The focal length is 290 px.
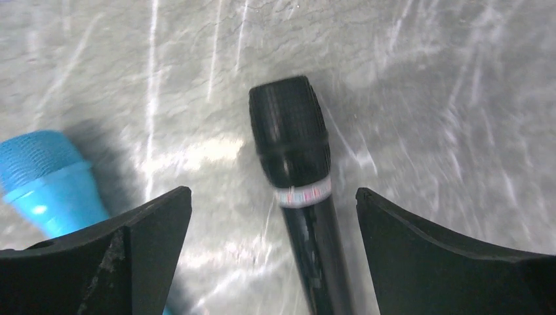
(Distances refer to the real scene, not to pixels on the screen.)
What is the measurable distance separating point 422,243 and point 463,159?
141mm

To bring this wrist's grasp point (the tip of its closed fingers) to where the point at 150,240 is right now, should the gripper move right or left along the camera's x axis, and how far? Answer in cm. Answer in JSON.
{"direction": "left", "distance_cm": 4.4}

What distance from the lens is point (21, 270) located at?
5.5 cm

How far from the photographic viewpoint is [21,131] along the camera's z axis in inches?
8.58

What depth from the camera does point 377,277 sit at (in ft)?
0.38

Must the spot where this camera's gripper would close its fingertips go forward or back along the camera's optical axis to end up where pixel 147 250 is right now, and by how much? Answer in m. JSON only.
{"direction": "back", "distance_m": 0.046}

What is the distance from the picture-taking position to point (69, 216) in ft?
0.62

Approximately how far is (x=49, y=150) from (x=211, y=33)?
0.430 feet

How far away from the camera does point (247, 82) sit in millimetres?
193

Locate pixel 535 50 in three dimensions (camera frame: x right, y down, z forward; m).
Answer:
(0.154, -0.064, 0.172)

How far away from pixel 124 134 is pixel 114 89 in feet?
0.11

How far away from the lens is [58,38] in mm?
201

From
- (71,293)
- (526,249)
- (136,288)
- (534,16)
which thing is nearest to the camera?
(71,293)

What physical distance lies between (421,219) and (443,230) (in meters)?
0.01

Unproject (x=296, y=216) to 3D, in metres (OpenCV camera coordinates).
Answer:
(0.008, 0.036, 0.170)

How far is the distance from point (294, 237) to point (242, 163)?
0.06 meters

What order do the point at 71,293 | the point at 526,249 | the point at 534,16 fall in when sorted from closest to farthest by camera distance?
the point at 71,293 → the point at 534,16 → the point at 526,249

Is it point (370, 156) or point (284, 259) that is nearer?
point (370, 156)

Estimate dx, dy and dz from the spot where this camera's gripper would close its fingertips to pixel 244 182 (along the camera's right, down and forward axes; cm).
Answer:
(-2.2, 0.0, 5.7)

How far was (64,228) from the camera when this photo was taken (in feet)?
0.62

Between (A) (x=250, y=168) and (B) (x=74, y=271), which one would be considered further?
(A) (x=250, y=168)

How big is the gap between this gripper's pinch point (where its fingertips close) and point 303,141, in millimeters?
33

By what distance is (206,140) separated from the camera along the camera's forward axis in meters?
0.20

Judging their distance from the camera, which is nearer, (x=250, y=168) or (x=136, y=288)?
(x=136, y=288)

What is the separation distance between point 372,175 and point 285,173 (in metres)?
0.07

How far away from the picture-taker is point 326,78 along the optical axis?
7.38 inches

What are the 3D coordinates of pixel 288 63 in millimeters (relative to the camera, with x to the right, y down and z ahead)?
(3, -61, 188)
